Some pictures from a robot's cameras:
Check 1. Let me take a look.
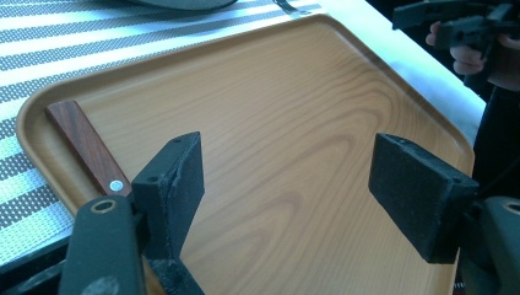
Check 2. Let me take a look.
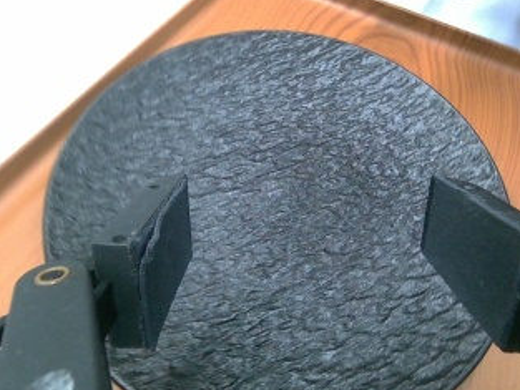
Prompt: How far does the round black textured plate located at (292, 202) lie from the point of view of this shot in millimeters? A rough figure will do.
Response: 175 mm.

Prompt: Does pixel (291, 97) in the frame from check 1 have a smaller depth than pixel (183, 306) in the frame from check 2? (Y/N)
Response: N.

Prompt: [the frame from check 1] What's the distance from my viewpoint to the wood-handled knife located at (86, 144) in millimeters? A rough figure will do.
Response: 141 mm.

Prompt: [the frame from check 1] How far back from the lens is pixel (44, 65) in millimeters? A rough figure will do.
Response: 170 mm.

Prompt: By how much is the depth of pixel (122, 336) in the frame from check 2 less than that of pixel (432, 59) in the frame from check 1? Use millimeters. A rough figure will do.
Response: 415 mm.

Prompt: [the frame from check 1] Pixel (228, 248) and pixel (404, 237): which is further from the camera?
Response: Pixel (404, 237).

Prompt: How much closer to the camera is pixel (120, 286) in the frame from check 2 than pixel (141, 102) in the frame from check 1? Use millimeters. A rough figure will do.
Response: 109 mm.

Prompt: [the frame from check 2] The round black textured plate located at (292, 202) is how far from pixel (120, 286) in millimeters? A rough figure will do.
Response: 114 mm.

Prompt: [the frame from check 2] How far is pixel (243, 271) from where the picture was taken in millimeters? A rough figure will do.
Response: 156 mm.

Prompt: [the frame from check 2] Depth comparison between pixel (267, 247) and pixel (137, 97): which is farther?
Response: Pixel (137, 97).

